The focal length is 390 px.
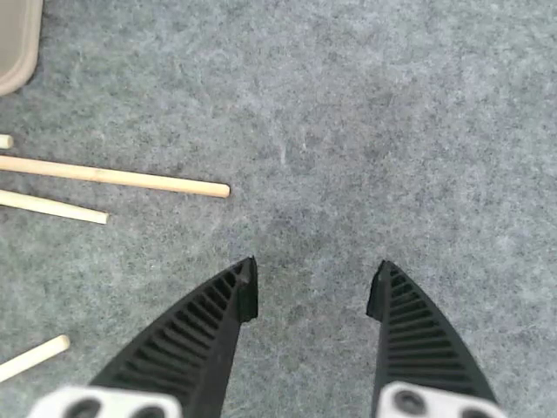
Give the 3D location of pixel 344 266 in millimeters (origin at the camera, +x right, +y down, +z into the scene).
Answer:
(29, 26, 165)

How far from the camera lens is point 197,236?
162mm

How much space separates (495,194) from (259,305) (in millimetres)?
118

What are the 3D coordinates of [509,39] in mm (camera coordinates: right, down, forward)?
(118, -83, 199)

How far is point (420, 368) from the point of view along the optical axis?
8.5cm

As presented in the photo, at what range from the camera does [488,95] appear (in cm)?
19.1

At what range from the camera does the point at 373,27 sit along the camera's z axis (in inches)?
7.65

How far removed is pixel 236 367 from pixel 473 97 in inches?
6.41

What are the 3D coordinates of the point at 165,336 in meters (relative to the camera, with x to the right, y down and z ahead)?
(-0.026, 0.031, 0.093)

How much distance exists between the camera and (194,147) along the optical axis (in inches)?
6.71

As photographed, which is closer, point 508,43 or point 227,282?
point 227,282

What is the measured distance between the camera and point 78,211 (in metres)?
0.155

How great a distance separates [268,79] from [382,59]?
57mm

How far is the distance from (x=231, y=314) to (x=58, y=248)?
0.283 feet

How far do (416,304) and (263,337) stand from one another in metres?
0.069

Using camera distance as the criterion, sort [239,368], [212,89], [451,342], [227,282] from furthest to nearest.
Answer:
[212,89] > [239,368] > [227,282] > [451,342]

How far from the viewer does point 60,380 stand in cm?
14.5

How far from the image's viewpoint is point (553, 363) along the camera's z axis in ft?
0.544

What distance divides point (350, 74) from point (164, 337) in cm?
14.5

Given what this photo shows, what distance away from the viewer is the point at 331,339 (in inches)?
6.21

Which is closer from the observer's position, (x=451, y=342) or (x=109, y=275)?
(x=451, y=342)

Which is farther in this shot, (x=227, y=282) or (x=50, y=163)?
(x=50, y=163)

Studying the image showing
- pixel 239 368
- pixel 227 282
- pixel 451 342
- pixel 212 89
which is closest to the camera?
pixel 451 342
